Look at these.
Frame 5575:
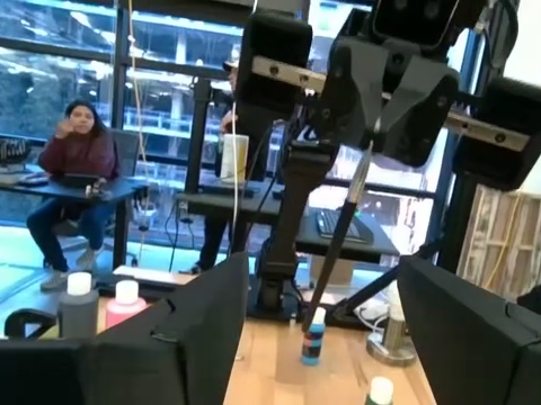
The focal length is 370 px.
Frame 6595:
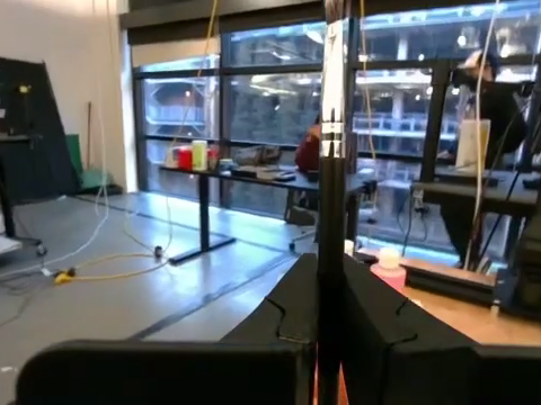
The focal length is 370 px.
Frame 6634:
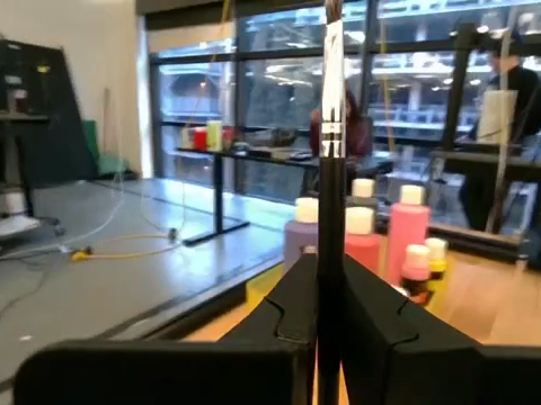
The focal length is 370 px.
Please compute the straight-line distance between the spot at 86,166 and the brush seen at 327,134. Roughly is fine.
550 cm.
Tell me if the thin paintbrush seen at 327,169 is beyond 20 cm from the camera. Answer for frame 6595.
Nope.
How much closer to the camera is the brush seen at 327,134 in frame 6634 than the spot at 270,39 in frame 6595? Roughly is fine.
382 cm.
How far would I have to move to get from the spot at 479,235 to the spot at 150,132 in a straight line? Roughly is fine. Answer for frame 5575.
331 cm.
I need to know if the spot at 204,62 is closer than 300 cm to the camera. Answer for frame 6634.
Nope.
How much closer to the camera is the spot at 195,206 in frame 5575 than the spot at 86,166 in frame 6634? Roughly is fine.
374 cm.
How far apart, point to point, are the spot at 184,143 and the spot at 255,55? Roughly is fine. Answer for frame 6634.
184 cm.
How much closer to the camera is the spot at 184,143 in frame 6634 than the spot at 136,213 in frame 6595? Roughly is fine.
150 cm.
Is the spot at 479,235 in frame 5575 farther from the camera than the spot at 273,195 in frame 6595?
Nope.
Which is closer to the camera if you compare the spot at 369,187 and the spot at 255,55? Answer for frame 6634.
The spot at 369,187.
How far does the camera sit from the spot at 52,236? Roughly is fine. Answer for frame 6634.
307 cm.
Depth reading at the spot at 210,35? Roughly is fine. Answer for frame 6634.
440 cm.
